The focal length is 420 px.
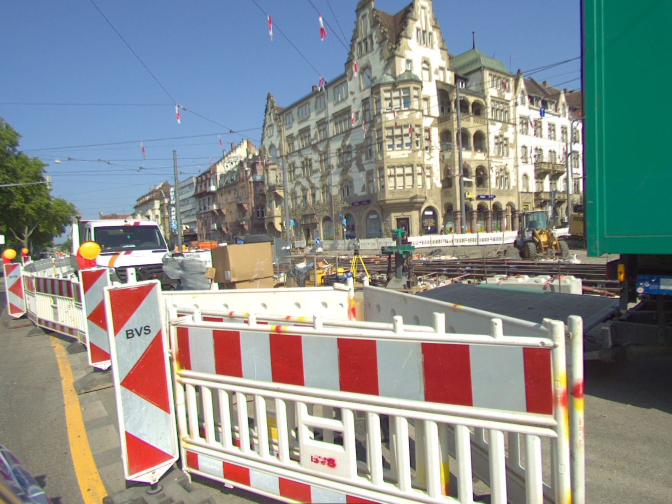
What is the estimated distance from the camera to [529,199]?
52536mm

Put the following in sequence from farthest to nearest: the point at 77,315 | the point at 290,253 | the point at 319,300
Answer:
1. the point at 290,253
2. the point at 319,300
3. the point at 77,315

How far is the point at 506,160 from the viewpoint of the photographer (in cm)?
4609

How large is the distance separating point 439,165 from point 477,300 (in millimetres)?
39562

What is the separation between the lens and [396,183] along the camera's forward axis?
131 ft

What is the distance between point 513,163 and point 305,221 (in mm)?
25621

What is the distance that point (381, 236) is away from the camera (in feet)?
139

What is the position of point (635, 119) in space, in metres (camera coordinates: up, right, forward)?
(0.90, 2.09, 2.93)

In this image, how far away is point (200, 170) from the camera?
20.4 m

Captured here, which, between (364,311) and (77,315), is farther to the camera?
(364,311)

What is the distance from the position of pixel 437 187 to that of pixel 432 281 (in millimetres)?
30740

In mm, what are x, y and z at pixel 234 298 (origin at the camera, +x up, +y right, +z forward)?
(-552, -1232, 5106)

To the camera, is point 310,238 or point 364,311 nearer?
point 364,311

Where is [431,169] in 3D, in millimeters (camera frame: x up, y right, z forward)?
(8050, 9637, 42082)

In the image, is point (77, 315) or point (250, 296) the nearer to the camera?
point (250, 296)

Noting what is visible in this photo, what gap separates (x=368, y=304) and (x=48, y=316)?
19.4 feet

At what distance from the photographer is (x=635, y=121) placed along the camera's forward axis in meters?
2.92

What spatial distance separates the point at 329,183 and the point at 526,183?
24.8 m

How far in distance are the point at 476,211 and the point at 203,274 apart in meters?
40.5

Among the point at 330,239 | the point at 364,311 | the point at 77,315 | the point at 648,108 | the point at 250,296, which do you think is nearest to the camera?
the point at 648,108

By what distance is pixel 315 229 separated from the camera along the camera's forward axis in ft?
172

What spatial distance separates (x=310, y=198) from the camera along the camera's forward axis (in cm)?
5289

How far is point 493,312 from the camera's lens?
182 inches
